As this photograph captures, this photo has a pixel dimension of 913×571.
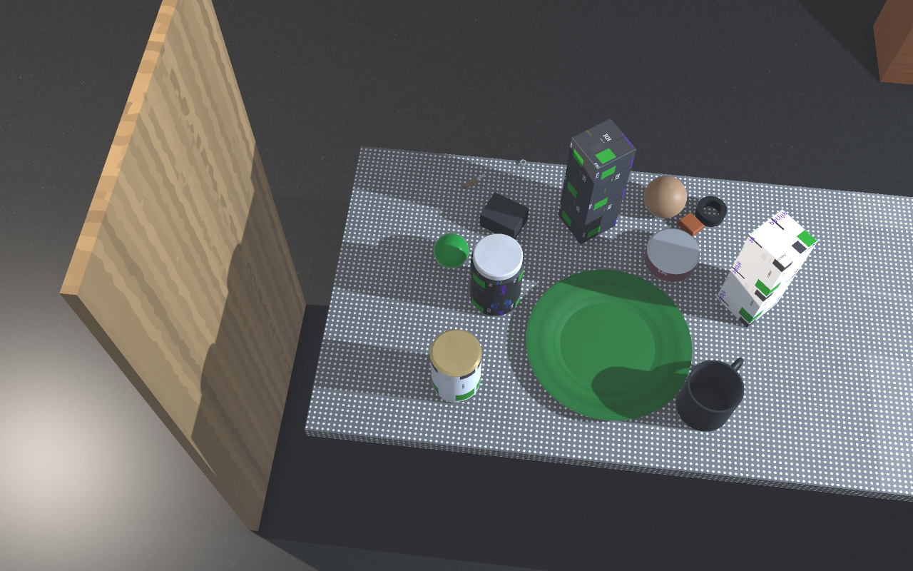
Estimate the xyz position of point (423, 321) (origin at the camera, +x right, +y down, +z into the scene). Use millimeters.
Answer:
(-52, 57, 1487)

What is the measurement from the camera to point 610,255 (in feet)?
5.06

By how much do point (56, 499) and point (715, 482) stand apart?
4.685ft

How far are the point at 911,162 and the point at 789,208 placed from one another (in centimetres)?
108.6

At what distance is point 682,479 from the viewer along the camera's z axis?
205.8cm

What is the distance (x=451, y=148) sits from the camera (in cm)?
247.5

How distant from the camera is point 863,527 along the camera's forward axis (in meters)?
2.01

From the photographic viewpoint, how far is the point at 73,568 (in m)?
1.97

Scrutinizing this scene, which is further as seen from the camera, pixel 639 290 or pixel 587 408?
pixel 639 290

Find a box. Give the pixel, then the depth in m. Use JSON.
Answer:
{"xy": [595, 180], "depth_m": 1.390}

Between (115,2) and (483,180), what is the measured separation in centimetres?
164.1

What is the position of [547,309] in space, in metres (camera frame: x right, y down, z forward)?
(0.143, 0.038, 1.482)

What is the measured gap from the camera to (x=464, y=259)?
1.50m

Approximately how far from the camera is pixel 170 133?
127.8 centimetres

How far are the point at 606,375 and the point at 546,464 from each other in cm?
68.5

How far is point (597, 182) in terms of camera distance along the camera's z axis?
4.588 feet

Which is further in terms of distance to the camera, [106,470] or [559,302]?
[106,470]

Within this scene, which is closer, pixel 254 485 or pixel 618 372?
pixel 618 372
